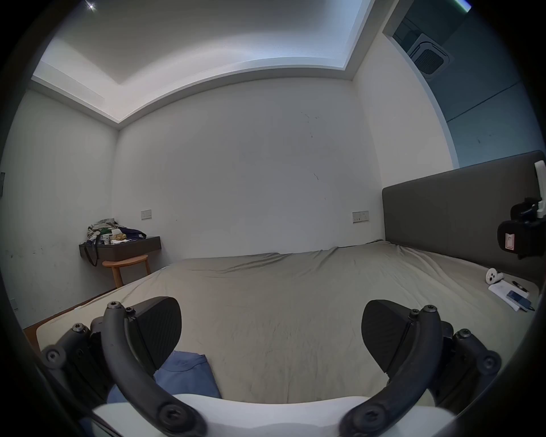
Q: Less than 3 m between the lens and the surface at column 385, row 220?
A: Yes
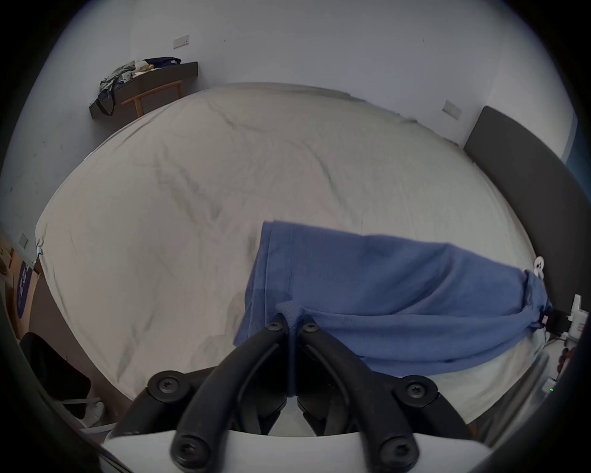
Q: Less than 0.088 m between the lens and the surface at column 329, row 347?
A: Yes
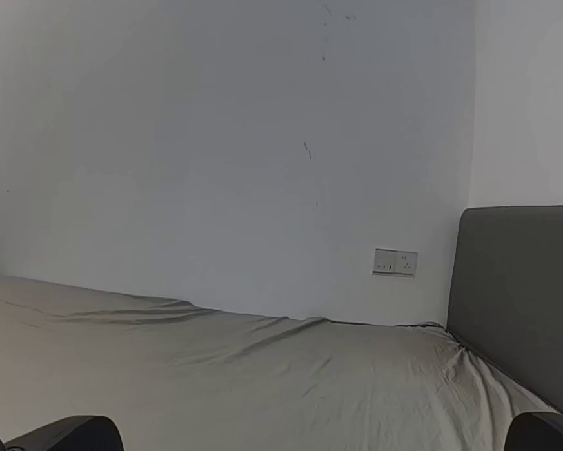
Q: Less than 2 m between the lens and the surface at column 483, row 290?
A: Yes
